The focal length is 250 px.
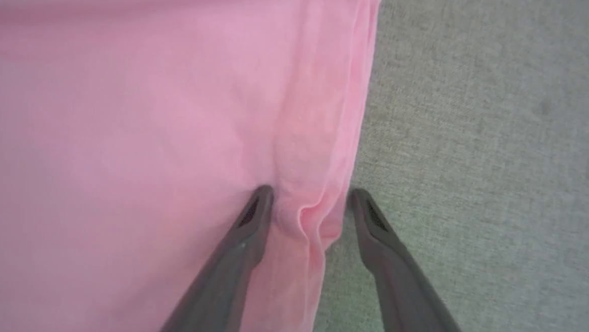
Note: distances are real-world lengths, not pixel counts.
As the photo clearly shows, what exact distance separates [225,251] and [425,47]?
106 mm

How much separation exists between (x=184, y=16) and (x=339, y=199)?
0.09m

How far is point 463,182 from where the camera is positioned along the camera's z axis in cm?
9.8

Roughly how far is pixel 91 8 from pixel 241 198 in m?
0.09

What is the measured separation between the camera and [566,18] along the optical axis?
0.11 m

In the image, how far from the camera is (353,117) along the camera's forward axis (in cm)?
9.6

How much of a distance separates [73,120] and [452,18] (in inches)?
6.10

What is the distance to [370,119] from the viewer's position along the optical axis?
0.10 meters

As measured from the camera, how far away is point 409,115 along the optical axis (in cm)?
9.7

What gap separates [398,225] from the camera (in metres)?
0.10

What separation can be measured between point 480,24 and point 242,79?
0.338ft

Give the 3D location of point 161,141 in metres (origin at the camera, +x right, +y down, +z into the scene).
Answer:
(-0.049, -0.009, 0.094)

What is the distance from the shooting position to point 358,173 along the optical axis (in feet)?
0.31

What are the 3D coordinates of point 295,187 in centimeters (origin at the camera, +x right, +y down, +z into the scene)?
(0.0, 0.8, 9.5)

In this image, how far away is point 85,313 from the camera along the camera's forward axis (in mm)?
93

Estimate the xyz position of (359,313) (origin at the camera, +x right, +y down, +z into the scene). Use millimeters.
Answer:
(25, 57, 94)

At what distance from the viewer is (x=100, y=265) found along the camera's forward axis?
3.66 inches
